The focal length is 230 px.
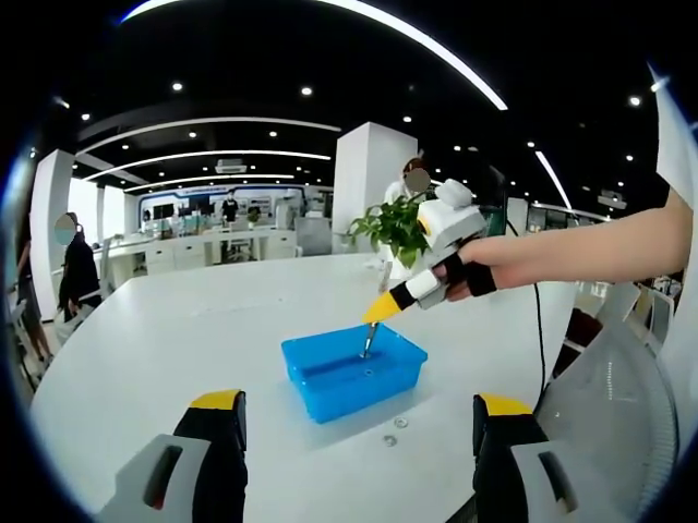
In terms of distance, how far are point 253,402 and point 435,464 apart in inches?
9.07

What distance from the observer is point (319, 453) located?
0.188 meters

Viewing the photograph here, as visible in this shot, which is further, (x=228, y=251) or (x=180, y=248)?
(x=228, y=251)

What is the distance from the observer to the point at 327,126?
3.019m

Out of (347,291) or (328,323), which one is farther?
(347,291)

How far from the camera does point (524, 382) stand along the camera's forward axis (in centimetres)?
28.3

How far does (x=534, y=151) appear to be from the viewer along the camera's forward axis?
8.075ft

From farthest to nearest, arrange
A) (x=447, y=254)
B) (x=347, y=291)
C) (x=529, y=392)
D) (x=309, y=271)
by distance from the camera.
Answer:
(x=309, y=271) > (x=347, y=291) > (x=529, y=392) > (x=447, y=254)

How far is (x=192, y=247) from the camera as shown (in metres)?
1.982

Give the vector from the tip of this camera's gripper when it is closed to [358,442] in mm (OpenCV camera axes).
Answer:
(-6, 115, 91)

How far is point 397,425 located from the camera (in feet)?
0.762

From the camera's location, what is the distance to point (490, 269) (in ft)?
0.776

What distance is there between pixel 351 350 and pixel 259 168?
5130 millimetres

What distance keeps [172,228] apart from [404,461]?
555.4cm

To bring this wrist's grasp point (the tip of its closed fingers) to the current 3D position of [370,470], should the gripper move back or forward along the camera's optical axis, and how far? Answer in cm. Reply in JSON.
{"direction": "forward", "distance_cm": 5.6}

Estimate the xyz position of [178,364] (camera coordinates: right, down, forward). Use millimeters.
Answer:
(-307, 137, 279)

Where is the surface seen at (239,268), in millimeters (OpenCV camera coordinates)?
(-531, -64, 907)

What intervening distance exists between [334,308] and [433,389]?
333 mm

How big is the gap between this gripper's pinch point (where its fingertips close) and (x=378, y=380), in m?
0.150

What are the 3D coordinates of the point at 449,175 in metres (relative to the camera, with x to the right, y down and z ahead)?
(1.877, -2.257, 4.206)

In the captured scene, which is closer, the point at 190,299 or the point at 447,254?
the point at 447,254

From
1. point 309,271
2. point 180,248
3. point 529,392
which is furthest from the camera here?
point 180,248

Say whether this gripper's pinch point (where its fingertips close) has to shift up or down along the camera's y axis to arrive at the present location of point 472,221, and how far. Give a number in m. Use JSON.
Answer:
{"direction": "up", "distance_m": 0.128}

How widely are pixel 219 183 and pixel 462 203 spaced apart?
5411 millimetres

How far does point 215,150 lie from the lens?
330.1cm

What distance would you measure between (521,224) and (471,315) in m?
5.559

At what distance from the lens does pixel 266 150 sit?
12.678 ft
